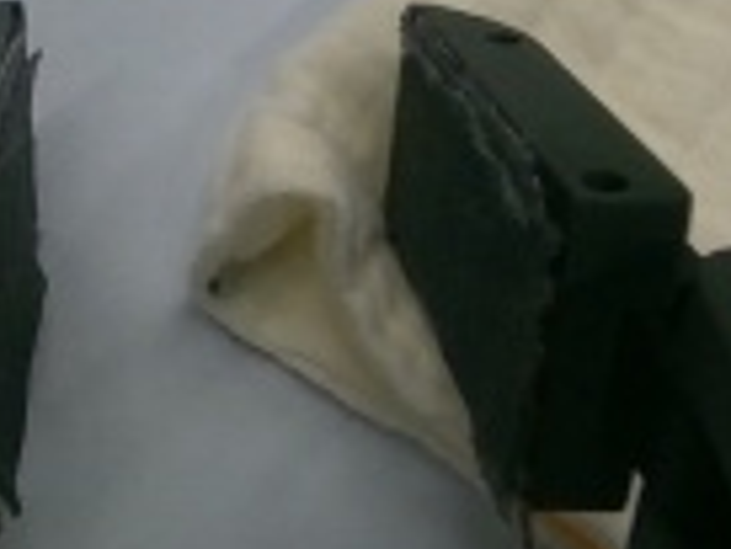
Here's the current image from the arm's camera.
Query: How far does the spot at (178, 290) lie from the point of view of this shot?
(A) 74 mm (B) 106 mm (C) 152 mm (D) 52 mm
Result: B
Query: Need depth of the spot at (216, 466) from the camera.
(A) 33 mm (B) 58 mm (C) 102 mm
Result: C
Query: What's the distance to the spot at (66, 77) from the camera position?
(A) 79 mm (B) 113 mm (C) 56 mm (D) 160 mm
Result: B
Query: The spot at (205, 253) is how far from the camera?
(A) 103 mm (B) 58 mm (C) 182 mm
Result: A
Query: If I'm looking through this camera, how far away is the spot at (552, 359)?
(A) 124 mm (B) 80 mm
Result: B
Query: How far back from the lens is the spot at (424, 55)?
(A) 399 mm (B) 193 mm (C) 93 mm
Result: C
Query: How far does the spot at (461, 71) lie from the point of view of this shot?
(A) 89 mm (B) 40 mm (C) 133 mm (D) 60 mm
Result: A
